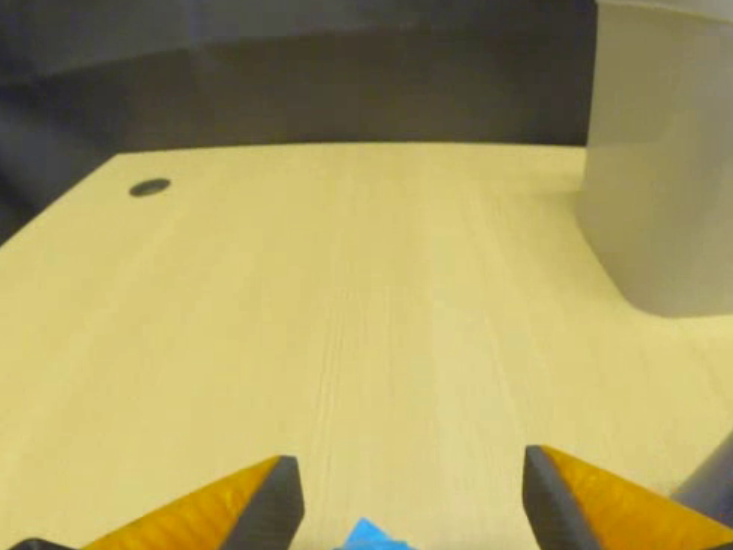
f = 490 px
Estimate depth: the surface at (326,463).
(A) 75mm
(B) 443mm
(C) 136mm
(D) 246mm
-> D
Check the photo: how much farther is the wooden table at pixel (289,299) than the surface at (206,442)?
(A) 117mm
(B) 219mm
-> A
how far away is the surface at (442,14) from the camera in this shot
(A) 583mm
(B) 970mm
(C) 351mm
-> A
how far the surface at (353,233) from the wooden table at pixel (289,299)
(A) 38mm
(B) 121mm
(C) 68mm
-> B
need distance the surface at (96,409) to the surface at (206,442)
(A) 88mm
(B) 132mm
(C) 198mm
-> A
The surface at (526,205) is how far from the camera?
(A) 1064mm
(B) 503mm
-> B
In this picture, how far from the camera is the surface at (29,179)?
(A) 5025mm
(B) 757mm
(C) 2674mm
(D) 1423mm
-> B
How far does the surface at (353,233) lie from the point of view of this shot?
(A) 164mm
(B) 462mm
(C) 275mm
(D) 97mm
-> B
